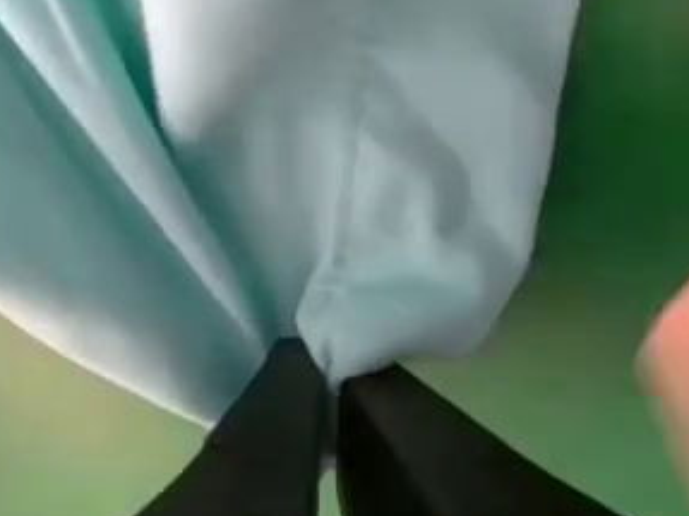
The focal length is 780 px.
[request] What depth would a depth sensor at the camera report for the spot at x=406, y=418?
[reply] Estimated at 80 millimetres.
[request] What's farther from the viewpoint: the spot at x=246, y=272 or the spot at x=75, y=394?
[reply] The spot at x=75, y=394 is farther.
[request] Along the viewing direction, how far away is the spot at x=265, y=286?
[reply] The camera is 123 millimetres from the spot at x=265, y=286.
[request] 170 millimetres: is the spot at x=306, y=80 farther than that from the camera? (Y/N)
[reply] N.
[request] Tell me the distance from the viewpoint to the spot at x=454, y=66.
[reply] That's 106 millimetres.
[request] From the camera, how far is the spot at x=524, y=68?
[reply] It's 104 millimetres away.
